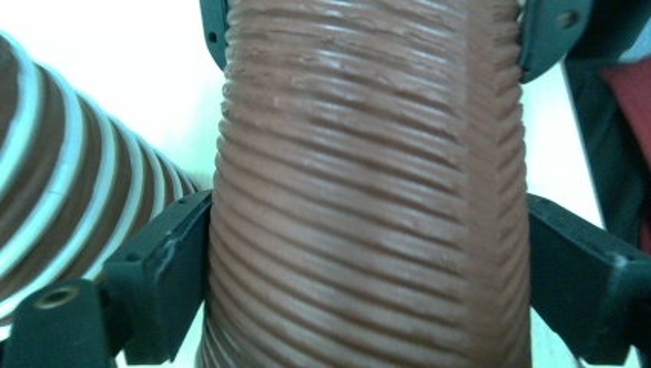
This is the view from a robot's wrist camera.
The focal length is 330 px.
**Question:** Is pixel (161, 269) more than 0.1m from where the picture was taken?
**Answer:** no

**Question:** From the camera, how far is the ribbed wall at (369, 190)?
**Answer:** 0.053m

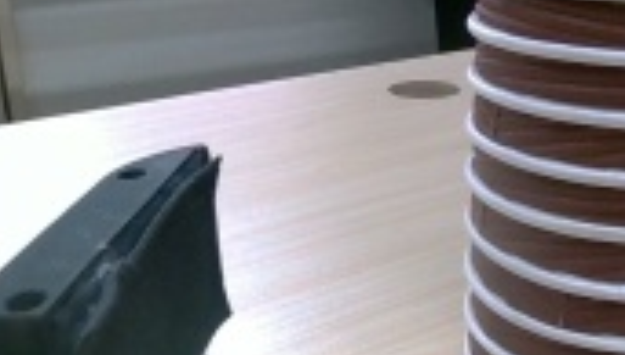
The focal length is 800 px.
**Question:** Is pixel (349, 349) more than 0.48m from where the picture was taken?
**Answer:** no

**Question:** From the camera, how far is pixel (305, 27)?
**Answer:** 1.667m

